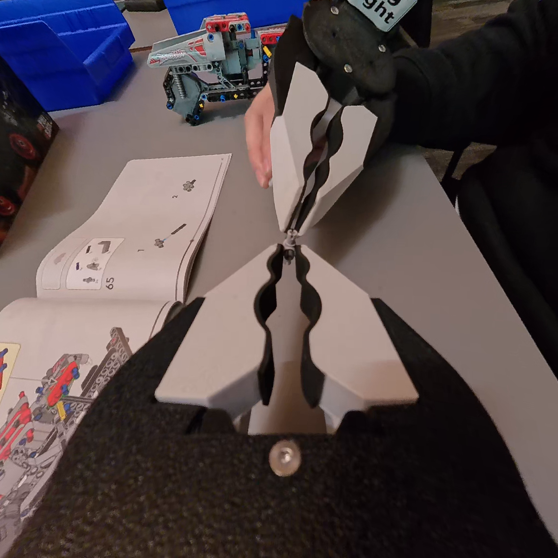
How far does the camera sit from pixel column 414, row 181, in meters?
0.243
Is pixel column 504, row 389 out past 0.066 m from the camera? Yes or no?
yes
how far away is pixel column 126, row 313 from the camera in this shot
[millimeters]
187
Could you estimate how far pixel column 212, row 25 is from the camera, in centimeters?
28.3
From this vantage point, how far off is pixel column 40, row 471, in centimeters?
15.2
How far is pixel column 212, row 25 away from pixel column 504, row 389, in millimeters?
410
